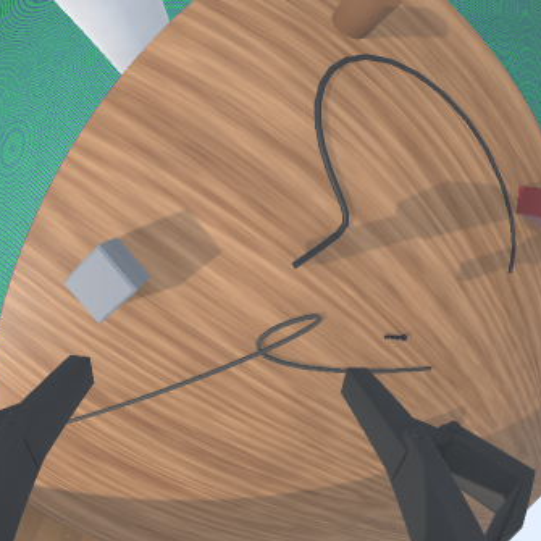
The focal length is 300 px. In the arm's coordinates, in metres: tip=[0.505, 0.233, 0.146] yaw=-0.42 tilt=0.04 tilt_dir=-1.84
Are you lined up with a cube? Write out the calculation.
Cube: pixel (107, 278)
Going straight down, the gripper lands at: (219, 310)
Gap right in the image ≈ -0.057 m
Gap up in the image ≈ 0.026 m
Image right, in the arm's axes = (cos(yaw), sin(yaw)) = (cos(-0.42), sin(-0.42)) = (0.913, -0.408)
Image up, in the arm's axes = (-sin(yaw), cos(yaw)) = (0.408, 0.913)
Move = gap right × image right + gap up × image up = -0.057 × (0.913, -0.408) + 0.026 × (0.408, 0.913) = (-0.041, 0.047) m
Target = tip + move = (0.505, 0.233) + (-0.041, 0.047) = (0.464, 0.280) m
Length of the move = √((-0.041)² + 0.047²) = 0.062 m
Lined up (within 0.02 m)? 0.062 ≥ 0.02, so no
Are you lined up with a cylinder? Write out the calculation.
Cylinder: pixel (362, 16)
Going straight down, the gripper lands at: (219, 310)
Gap right in the image ≈ 0.067 m
Gap up in the image ≈ 0.183 m
Image right, in the arm's axes = (cos(yaw), sin(yaw)) = (cos(-0.42), sin(-0.42)) = (0.913, -0.408)
Image up, in the arm's axes = (-sin(yaw), cos(yaw)) = (0.408, 0.913)
Move = gap right × image right + gap up × image up = 0.067 × (0.913, -0.408) + 0.183 × (0.408, 0.913) = (0.136, 0.140) m
Target = tip + move = (0.505, 0.233) + (0.136, 0.140) = (0.641, 0.373) m
Length of the move = √(0.136² + 0.140²) = 0.195 m
Lined up (within 0.02 m)? 0.195 ≥ 0.02, so no
